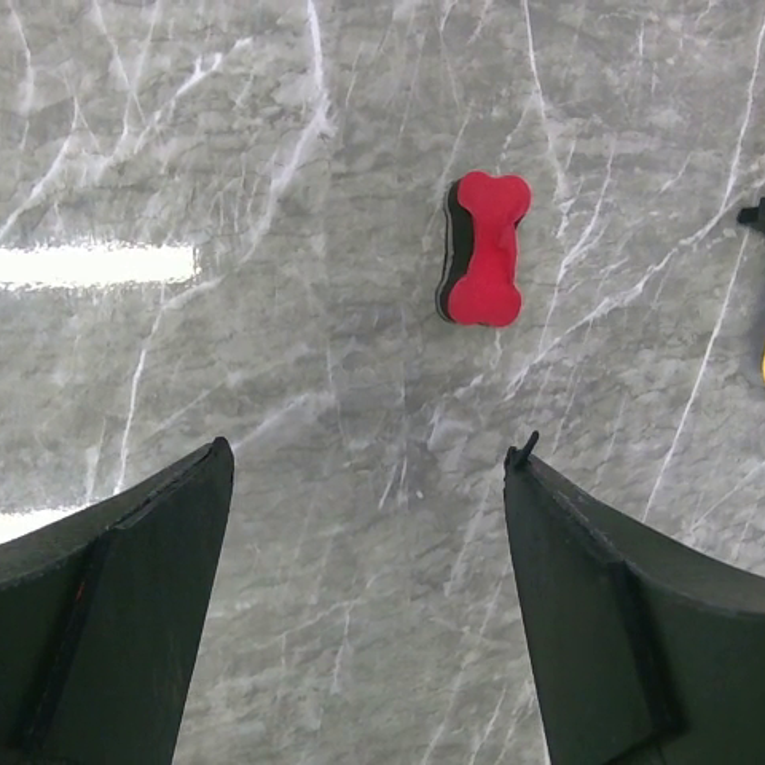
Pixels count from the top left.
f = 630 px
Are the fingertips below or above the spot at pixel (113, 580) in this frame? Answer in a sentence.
In the frame, the fingertips are above the spot at pixel (113, 580).
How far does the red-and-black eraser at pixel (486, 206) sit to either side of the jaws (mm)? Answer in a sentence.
The side-to-side move that centers the gripper on the red-and-black eraser at pixel (486, 206) is 48 millimeters to the right.
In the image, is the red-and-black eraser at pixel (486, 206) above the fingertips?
Yes.
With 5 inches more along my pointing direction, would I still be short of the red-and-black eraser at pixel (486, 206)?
yes
